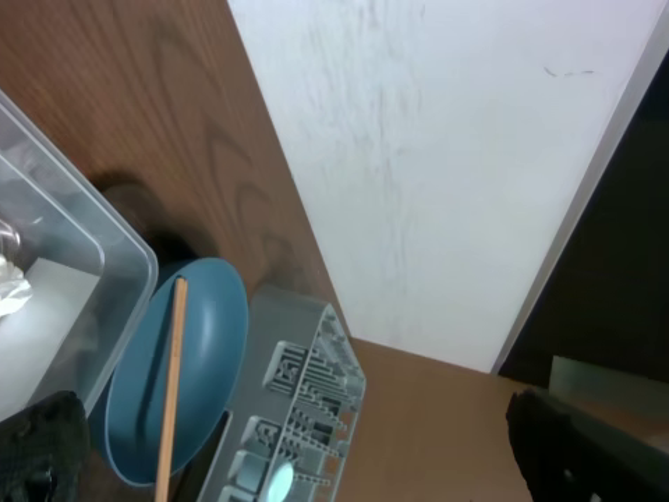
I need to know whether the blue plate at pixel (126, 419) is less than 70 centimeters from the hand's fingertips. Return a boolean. true
